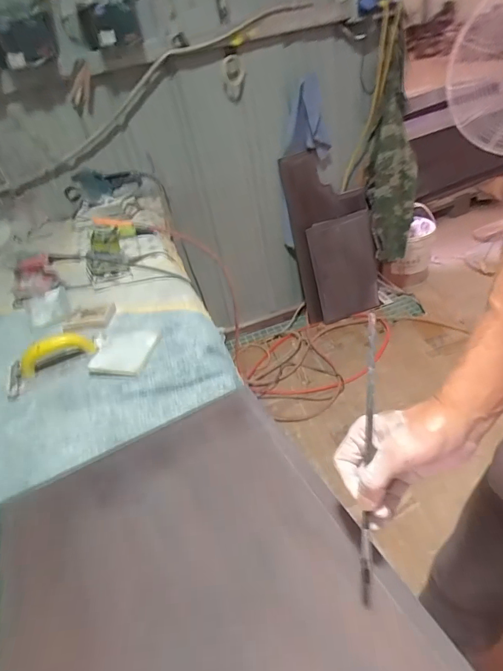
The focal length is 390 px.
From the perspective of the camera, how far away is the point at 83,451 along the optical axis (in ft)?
1.916

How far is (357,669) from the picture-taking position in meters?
0.342

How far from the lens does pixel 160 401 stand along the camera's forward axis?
64.0 centimetres

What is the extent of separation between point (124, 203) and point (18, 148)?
1.409 feet

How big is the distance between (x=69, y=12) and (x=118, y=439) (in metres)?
1.314

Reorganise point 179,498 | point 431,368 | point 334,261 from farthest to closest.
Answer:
point 334,261, point 431,368, point 179,498

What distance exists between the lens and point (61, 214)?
1.547m

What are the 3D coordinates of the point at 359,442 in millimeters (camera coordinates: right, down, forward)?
(107, 106, 386)

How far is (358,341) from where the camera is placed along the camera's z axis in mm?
1832

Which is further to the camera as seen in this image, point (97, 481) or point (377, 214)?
point (377, 214)

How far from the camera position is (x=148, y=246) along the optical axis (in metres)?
1.173

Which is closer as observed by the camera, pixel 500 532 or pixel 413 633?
pixel 413 633

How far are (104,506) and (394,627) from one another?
1.098 ft

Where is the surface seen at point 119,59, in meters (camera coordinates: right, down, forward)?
(-0.450, -0.937, 1.323)

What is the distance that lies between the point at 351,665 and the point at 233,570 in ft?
0.436

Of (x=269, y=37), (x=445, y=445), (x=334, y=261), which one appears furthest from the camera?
(x=334, y=261)

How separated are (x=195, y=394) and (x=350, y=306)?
1647 millimetres

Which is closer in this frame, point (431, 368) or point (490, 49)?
point (431, 368)

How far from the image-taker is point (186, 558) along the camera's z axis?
0.418 meters

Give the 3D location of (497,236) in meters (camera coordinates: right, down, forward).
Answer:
(1.551, -0.628, 2.457)

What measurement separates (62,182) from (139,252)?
0.536 metres

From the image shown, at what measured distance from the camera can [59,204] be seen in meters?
1.496

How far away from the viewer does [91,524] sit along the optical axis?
453 millimetres
